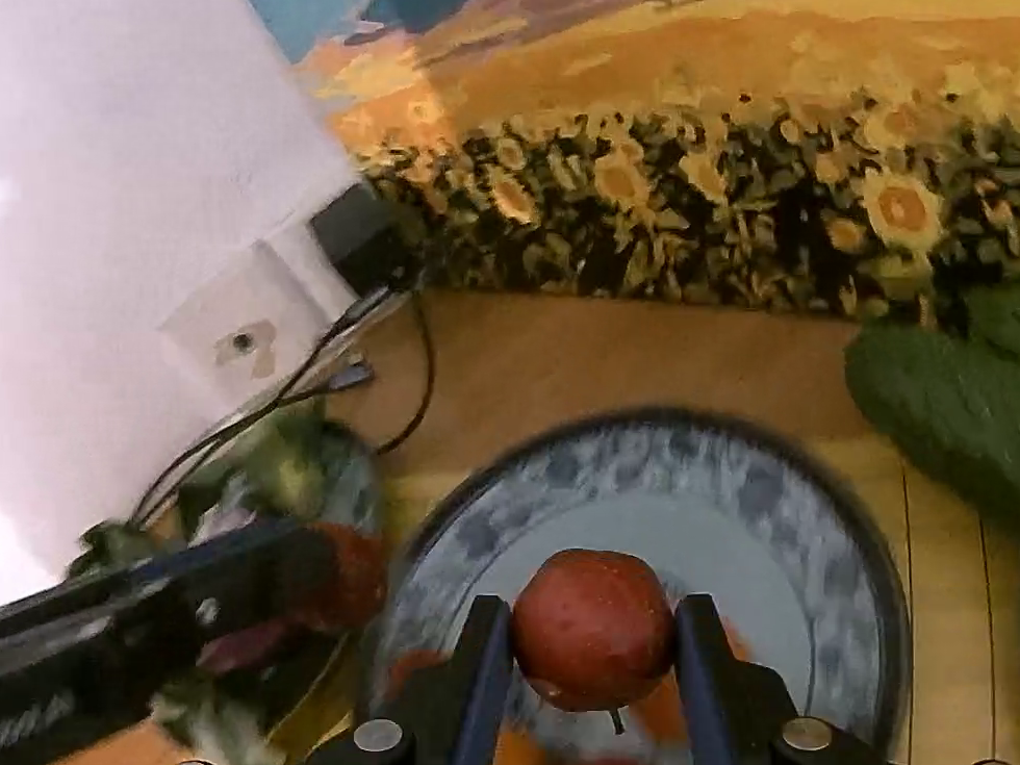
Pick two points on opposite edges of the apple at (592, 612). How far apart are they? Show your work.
True size: about 3.0 cm
Endpoints: (592, 551), (592, 710)
Size in the image = 710 - 551 = 159 px
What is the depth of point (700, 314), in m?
0.28
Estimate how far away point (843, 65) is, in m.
0.16
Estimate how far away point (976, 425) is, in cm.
13.5
